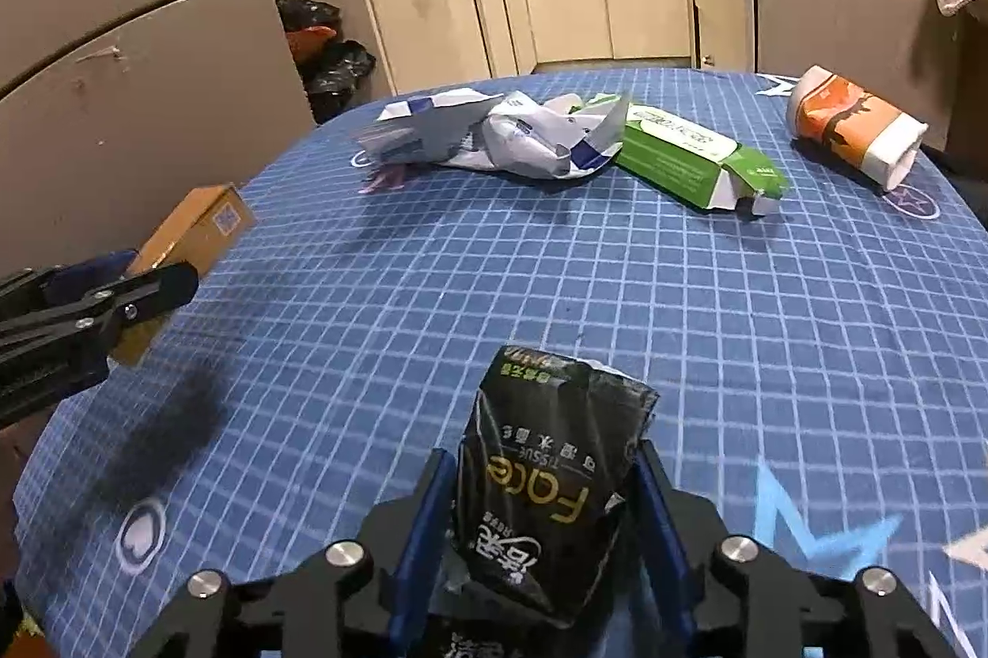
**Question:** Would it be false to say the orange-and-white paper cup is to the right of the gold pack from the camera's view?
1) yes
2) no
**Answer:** 2

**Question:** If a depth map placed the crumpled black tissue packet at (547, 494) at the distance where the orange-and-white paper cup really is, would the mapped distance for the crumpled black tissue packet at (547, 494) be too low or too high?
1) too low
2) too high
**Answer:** 2

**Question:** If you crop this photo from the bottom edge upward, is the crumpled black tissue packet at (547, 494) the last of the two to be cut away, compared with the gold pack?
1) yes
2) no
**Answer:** 2

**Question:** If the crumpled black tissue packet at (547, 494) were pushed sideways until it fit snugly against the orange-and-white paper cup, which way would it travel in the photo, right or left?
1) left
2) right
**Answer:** 2

